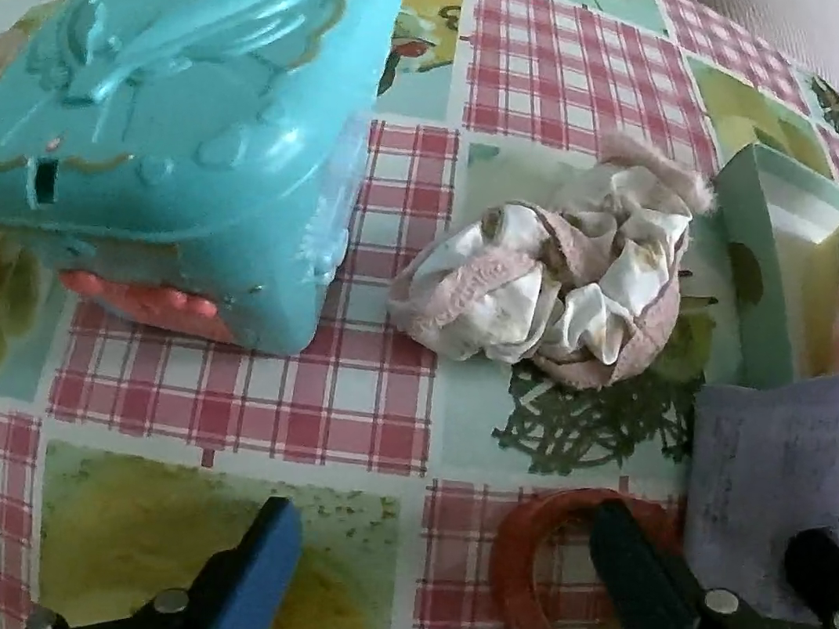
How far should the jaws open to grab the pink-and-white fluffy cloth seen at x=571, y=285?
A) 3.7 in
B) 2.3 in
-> B)
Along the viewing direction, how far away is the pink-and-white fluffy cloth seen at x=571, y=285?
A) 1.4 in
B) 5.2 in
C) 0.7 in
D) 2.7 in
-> B)
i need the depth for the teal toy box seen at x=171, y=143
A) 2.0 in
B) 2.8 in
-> A)
